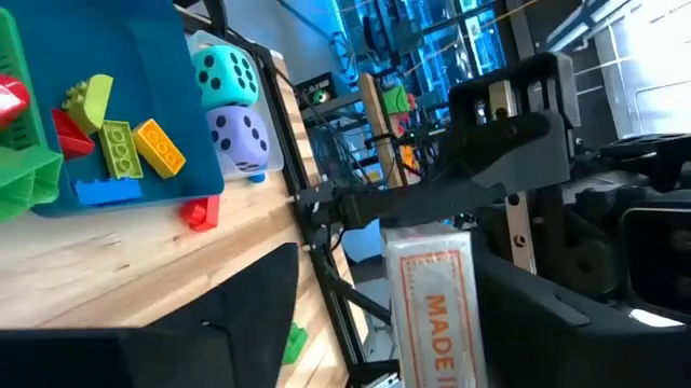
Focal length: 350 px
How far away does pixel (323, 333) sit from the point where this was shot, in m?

Looks like 0.713 metres.

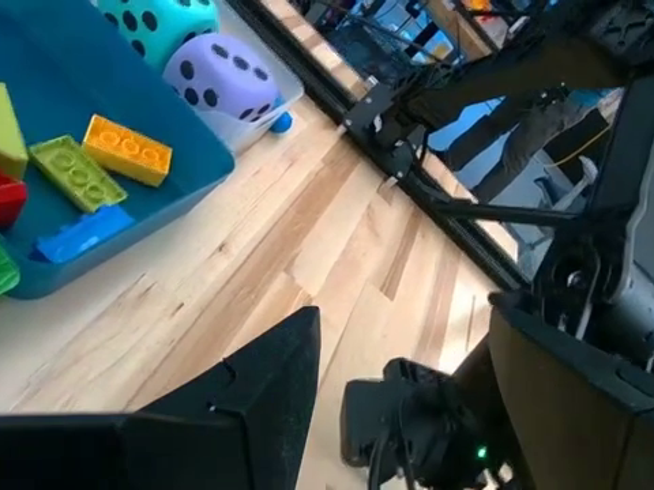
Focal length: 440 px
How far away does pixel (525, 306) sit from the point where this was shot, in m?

Looks like 0.254 metres.

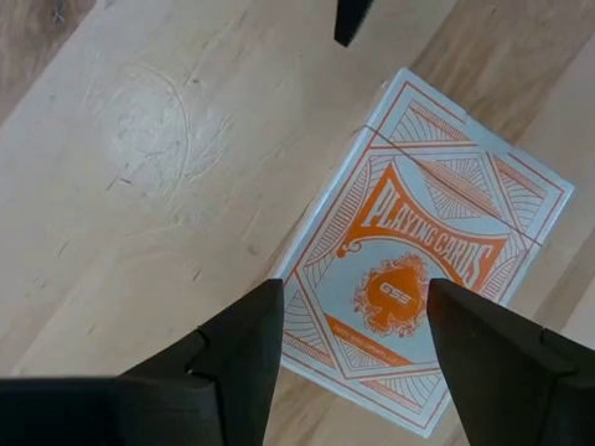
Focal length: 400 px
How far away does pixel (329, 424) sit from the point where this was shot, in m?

Looks like 0.136 metres.

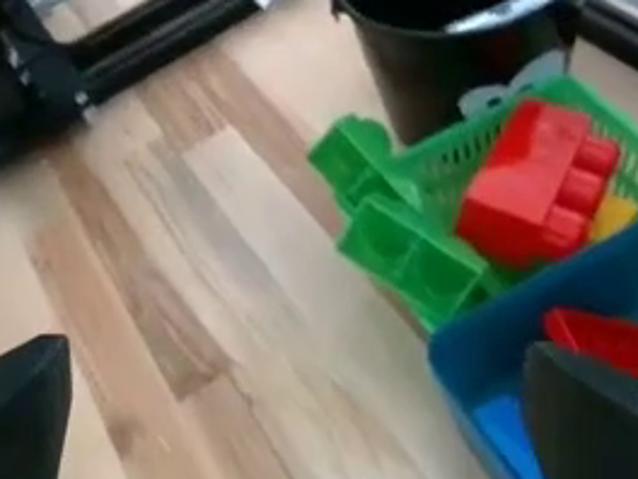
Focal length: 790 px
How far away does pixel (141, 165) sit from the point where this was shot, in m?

Looks like 0.578 metres.

